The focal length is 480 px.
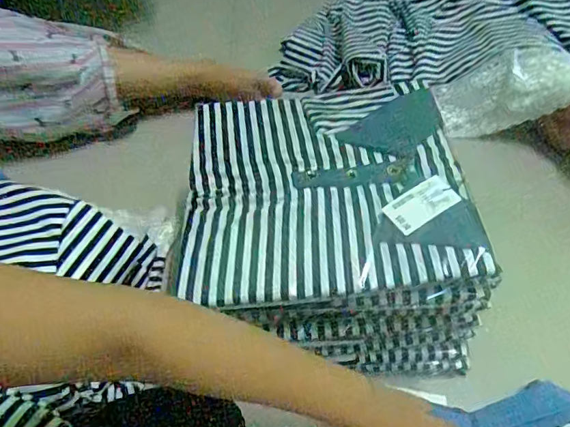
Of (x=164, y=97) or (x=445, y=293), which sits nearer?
(x=445, y=293)

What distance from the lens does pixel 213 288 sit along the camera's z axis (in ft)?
1.402

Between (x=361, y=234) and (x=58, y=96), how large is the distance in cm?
51.1

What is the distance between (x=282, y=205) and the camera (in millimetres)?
459

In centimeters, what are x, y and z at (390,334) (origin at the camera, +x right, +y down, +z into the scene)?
(10.7, 12.2, 48.7)

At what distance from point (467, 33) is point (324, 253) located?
55.3cm

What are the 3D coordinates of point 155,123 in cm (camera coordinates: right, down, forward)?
(-21.4, -14.8, 79.9)

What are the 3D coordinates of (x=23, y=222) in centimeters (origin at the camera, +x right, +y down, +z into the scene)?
(-26.3, 0.9, 48.8)

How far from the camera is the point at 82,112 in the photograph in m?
0.731

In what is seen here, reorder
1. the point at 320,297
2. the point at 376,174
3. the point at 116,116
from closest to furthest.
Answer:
1. the point at 320,297
2. the point at 376,174
3. the point at 116,116

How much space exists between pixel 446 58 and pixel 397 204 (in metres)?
0.455

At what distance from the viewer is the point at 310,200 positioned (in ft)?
1.512

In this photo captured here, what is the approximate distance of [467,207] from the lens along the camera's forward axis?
0.430m

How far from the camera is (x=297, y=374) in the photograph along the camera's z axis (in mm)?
365

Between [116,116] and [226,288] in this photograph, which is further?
[116,116]

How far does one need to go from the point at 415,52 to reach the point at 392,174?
0.439 m

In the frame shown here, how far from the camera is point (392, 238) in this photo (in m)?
0.429

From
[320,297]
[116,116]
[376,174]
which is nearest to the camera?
[320,297]

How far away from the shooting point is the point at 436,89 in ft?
2.452

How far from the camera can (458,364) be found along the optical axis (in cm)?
51.6

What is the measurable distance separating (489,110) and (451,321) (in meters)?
0.391

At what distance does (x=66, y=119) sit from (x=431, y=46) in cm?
59.7

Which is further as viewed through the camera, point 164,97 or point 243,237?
point 164,97
